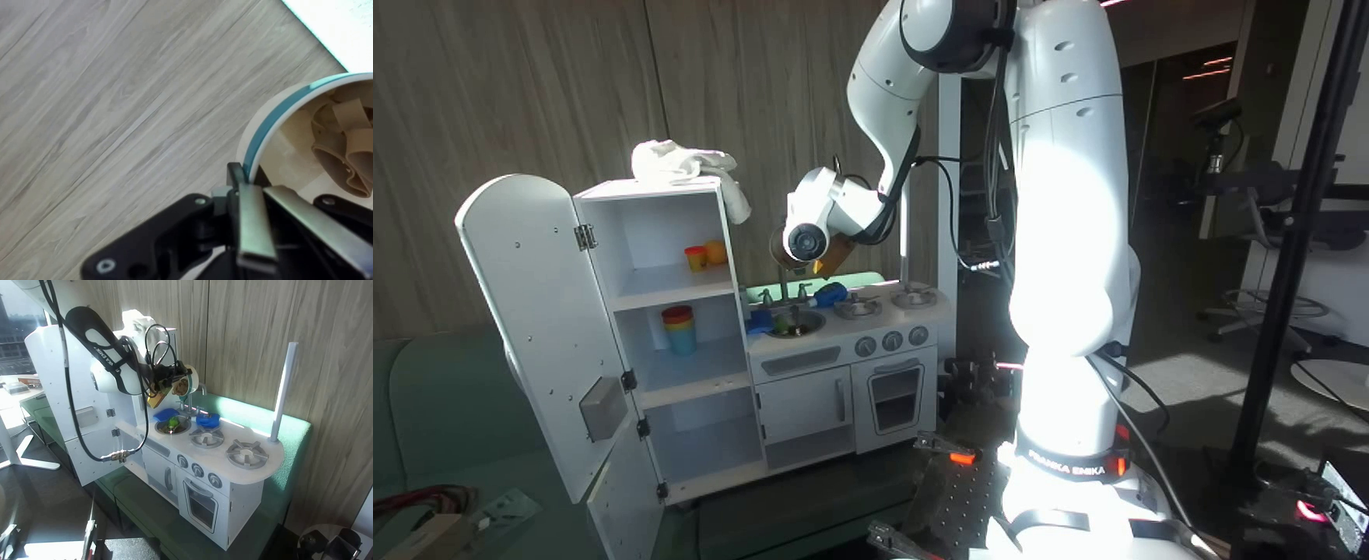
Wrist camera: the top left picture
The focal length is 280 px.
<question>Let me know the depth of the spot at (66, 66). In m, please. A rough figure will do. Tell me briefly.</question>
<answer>0.74 m from the camera.</answer>
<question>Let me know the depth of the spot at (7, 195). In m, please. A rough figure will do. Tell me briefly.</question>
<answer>0.79 m from the camera.</answer>
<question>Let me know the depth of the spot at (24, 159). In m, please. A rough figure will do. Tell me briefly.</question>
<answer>0.77 m from the camera.</answer>
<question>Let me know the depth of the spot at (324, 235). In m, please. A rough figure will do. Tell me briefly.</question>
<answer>0.09 m from the camera.</answer>
